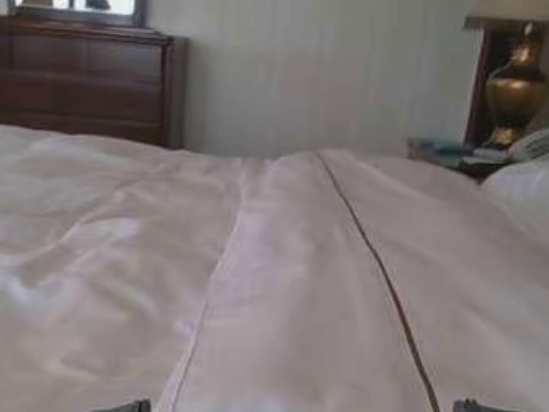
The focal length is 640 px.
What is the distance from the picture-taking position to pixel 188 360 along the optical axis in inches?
19.55

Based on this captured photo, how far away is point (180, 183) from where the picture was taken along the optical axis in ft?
4.25

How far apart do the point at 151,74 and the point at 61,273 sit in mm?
2503

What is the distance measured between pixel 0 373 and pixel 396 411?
1.050ft

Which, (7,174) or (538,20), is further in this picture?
(538,20)

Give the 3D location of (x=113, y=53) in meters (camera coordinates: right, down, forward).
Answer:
(-0.755, -0.711, 3.069)

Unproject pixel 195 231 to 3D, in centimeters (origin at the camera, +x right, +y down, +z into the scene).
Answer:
(-10.9, 3.6, 88.1)

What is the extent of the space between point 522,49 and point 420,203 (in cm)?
154.1

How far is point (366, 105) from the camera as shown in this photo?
3.59 meters

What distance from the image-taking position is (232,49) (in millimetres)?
3533

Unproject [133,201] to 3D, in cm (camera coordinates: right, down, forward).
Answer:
(-24.1, -0.6, 109.8)

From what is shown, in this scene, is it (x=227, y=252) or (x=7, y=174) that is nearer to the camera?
(x=227, y=252)

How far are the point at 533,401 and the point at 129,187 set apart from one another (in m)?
0.94

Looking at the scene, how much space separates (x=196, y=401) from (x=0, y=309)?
0.29 m

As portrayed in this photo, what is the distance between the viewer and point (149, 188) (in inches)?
47.79

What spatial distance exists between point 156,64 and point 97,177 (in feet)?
6.33

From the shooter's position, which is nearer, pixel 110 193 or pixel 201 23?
pixel 110 193

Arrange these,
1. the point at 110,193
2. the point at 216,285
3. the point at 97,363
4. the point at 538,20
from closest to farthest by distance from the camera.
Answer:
the point at 97,363
the point at 216,285
the point at 110,193
the point at 538,20

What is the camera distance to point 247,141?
11.954 feet

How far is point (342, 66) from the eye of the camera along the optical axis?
3.55 m

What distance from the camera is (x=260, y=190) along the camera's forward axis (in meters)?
1.11

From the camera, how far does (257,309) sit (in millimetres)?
572

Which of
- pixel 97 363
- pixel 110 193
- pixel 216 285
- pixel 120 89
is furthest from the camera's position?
pixel 120 89
